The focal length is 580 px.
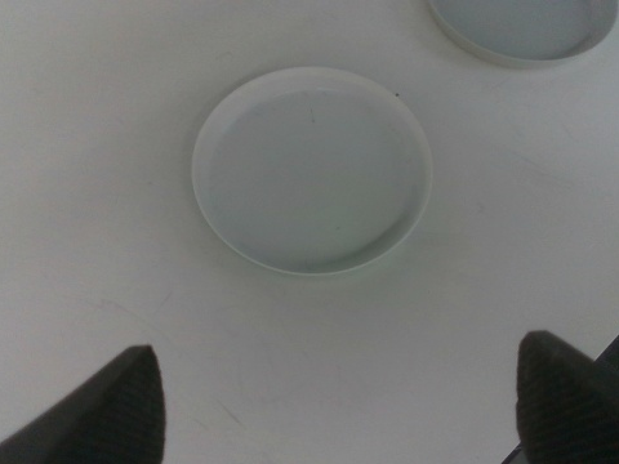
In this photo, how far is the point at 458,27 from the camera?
1.823 ft

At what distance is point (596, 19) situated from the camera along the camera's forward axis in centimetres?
55.9

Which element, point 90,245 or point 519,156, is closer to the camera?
point 90,245

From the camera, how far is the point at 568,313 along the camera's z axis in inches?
16.71

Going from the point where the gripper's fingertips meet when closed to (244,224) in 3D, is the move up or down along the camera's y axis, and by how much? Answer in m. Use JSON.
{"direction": "up", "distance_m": 0.035}

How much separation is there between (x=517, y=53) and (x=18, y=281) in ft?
1.530

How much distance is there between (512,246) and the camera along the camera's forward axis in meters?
0.450

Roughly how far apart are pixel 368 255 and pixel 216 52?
0.812ft

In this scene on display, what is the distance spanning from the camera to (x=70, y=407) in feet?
0.299

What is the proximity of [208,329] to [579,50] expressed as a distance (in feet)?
1.373

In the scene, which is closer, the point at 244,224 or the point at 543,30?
the point at 244,224

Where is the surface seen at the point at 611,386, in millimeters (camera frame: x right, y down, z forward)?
(47, 24, 90)

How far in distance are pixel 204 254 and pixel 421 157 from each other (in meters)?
0.191

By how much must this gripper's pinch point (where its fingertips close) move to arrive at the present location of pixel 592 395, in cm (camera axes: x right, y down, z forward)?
(3.5, -0.4, -3.1)

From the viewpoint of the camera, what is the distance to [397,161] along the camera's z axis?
0.486 m

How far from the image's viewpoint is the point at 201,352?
1.345ft

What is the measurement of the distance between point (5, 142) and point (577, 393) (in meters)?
0.499

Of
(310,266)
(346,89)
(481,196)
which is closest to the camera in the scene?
(310,266)

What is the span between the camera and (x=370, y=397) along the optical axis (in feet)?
1.299

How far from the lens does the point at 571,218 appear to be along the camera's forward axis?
462mm

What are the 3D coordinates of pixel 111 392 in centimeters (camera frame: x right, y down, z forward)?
(-3.2, 2.6, 9.6)

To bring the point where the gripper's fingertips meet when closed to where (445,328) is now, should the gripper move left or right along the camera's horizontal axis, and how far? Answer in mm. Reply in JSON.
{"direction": "right", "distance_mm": 90}

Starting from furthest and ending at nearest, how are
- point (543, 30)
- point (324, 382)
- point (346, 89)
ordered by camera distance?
point (543, 30) → point (346, 89) → point (324, 382)

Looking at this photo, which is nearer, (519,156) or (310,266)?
(310,266)

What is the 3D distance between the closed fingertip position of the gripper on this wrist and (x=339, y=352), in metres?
0.298

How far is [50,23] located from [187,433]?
15.46 inches

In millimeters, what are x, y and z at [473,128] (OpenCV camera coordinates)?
(143, -90, 504)
